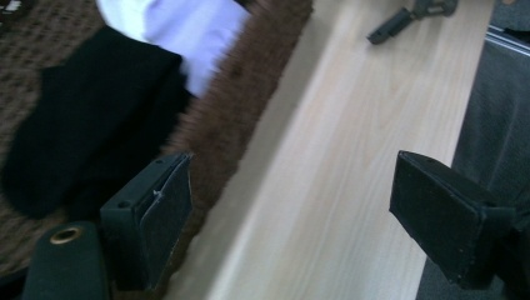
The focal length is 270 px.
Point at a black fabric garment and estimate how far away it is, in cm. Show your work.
Position in the image: (94, 130)
Edge pixels: (65, 204), (135, 41)
Size in the image = sqrt((135 - 65)^2 + (204 - 41)^2) = 177 px
Physical size ≈ 14.0 cm
Distance = focal length * physical size / size in the image = 270 * 14.0 / 177 = 21.4 cm
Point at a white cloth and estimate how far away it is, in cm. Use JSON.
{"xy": [191, 28], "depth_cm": 24.3}
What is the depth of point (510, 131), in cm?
33.8
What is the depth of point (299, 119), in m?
0.245
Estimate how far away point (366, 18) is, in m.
0.281
